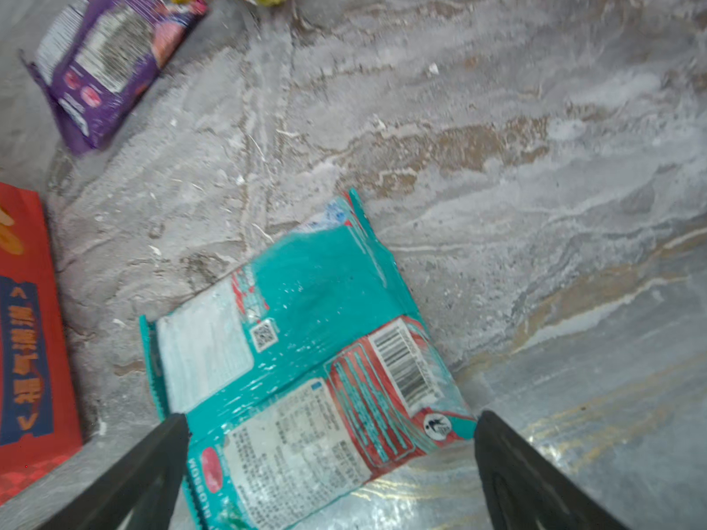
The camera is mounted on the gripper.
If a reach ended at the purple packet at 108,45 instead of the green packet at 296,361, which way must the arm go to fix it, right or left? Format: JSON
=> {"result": "right"}
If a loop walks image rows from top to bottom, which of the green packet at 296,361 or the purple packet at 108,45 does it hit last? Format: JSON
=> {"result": "the green packet"}
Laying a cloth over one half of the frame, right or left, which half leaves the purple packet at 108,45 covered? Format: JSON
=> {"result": "left"}
